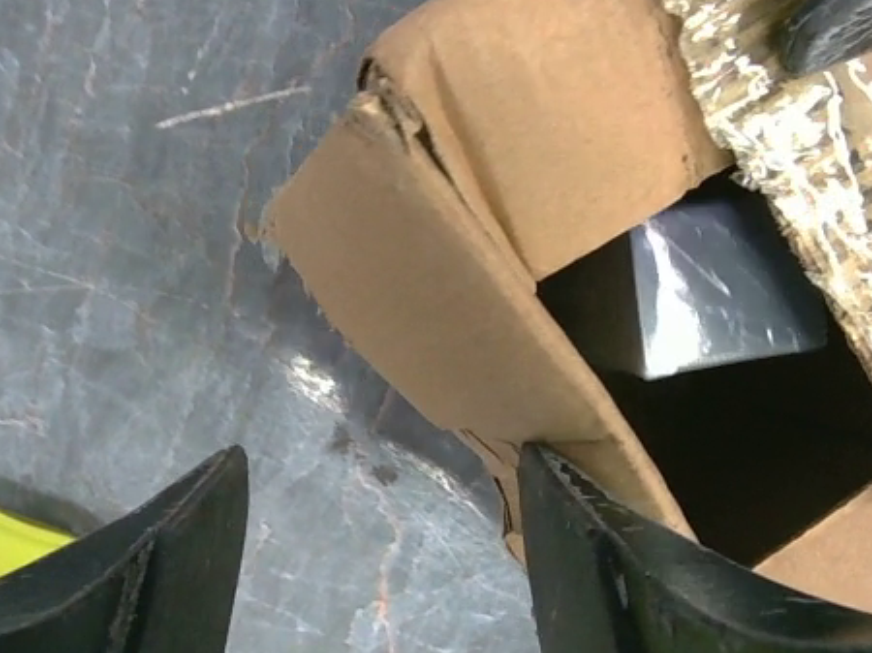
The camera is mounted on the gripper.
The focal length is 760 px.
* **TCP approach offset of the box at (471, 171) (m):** 0.024
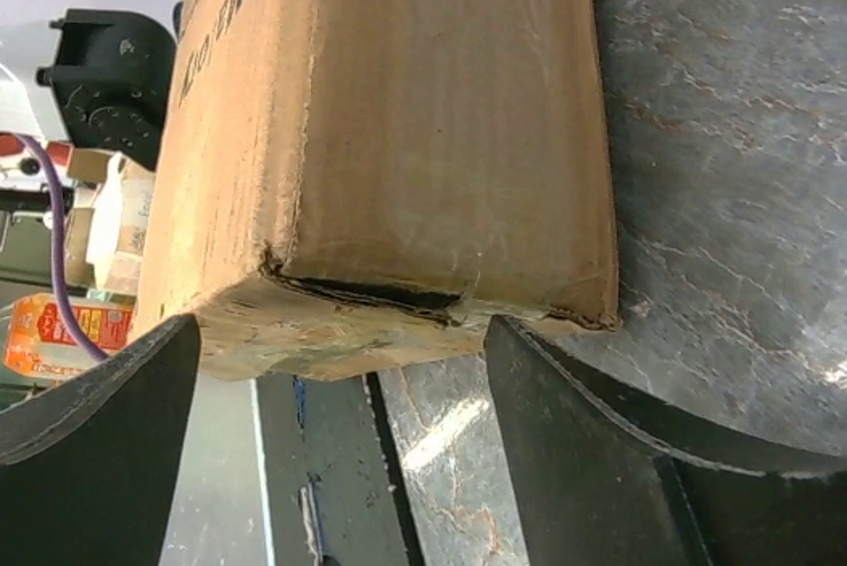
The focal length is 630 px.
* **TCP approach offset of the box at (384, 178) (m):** 0.018
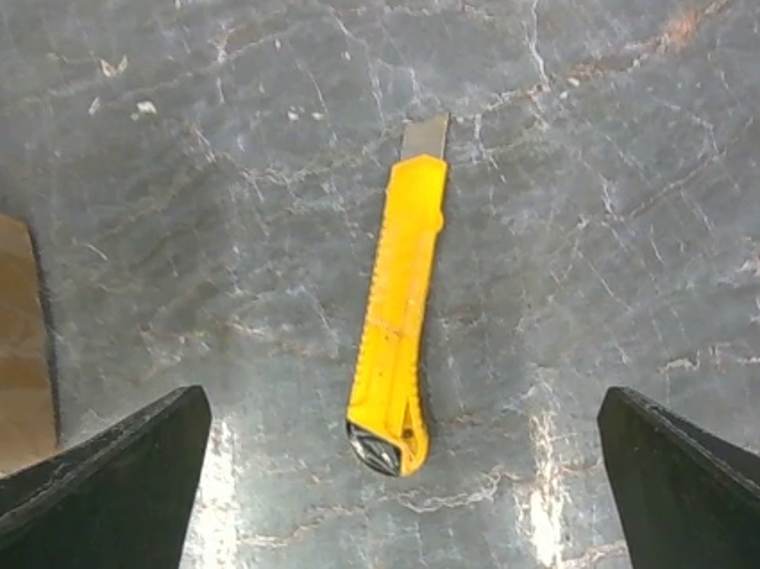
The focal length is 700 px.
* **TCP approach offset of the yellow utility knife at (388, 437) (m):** 0.056
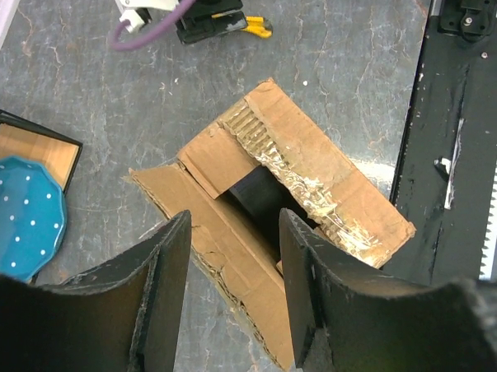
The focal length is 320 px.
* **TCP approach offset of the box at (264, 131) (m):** 0.109
